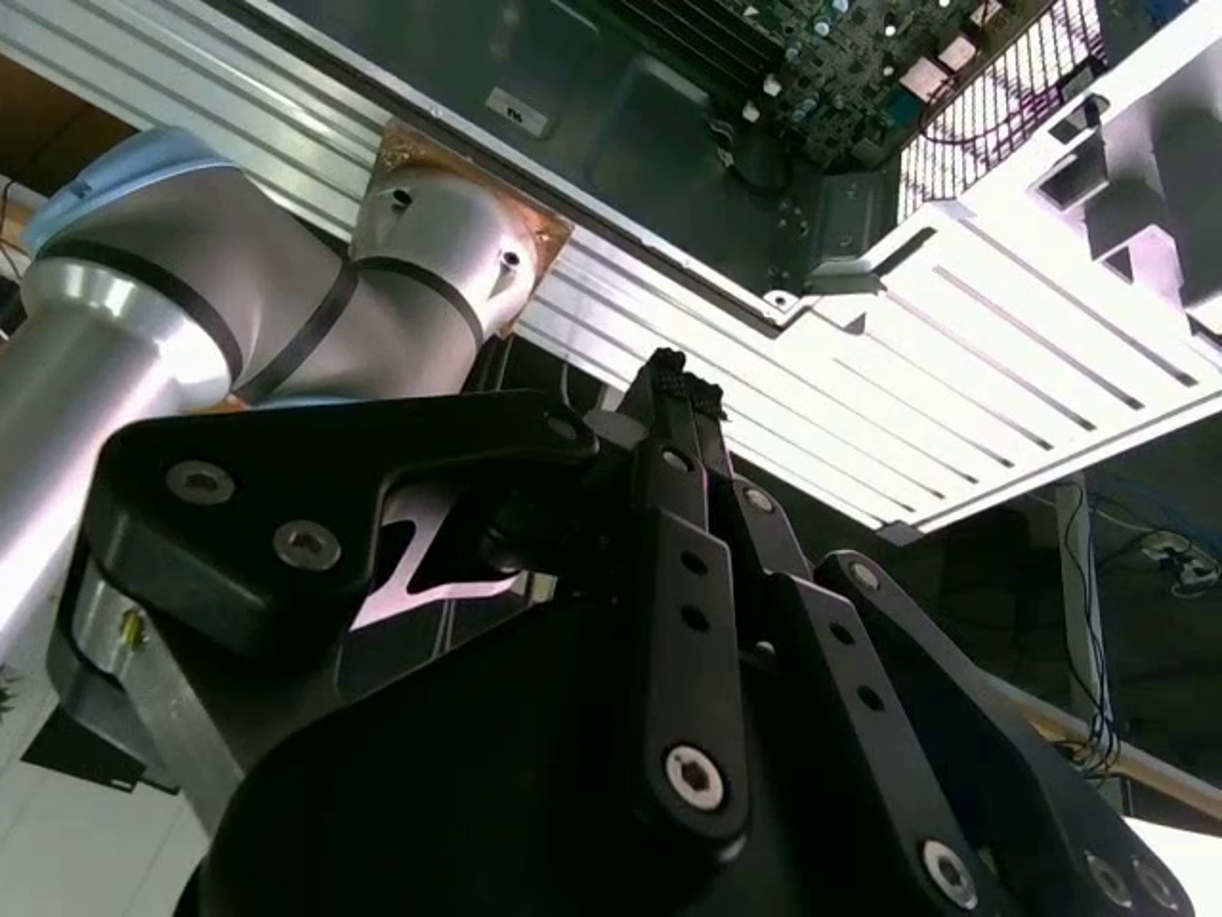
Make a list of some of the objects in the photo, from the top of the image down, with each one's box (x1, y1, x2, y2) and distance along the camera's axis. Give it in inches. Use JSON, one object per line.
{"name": "green circuit board", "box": [716, 0, 1039, 168], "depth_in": 16.9}
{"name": "open metal computer case", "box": [0, 0, 1222, 543], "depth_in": 24.3}

